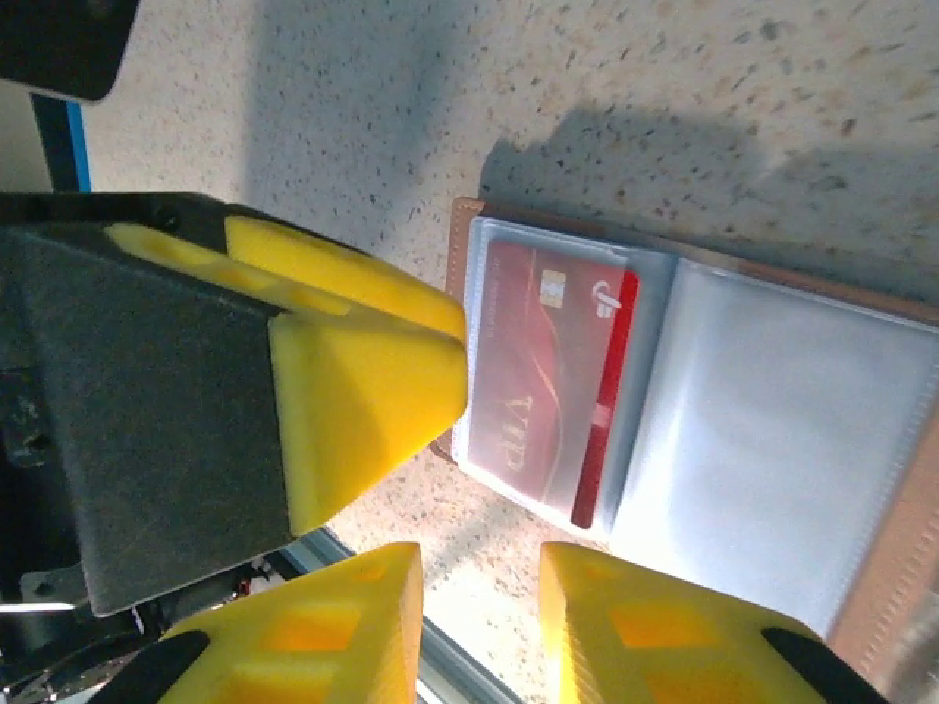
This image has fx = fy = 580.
- Quick check: is the brown cover located at (898, 571) to the right of the end effector? Answer yes or no.
= yes
- which way does the brown cover located at (898, 571) need to move to get to the red credit card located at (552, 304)? left or right?
= left
- In the camera image, is the red credit card up or down from the brown cover located at (898, 571)?
= up
